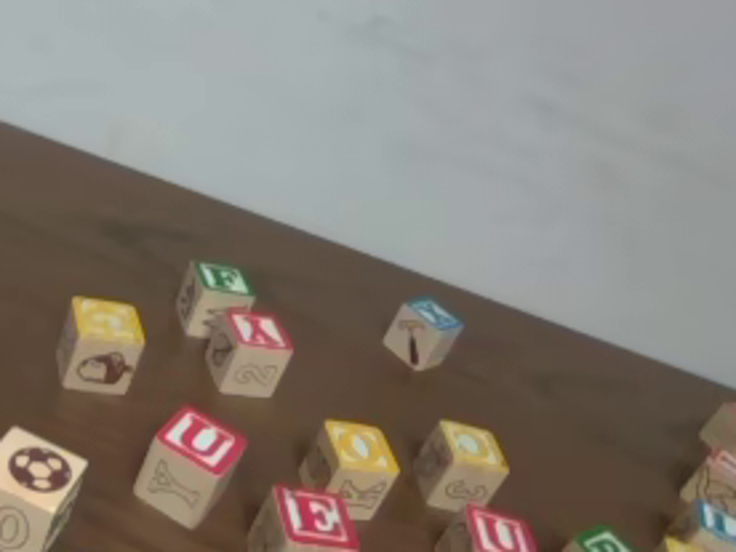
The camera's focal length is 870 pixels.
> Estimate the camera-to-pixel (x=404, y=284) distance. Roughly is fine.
25 inches, roughly.
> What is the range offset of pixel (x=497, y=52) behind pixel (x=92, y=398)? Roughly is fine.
by 9 inches
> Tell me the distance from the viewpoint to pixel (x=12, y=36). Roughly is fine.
The camera is 22 inches from pixel (x=12, y=36).
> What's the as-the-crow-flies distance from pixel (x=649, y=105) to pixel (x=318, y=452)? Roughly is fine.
Somewhere around 15 inches.
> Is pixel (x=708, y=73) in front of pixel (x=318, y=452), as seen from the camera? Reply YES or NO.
NO
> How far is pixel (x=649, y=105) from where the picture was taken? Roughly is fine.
Roughly 24 inches from the viewpoint.
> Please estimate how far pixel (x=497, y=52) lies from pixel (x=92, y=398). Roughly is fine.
Straight line: 14 inches.
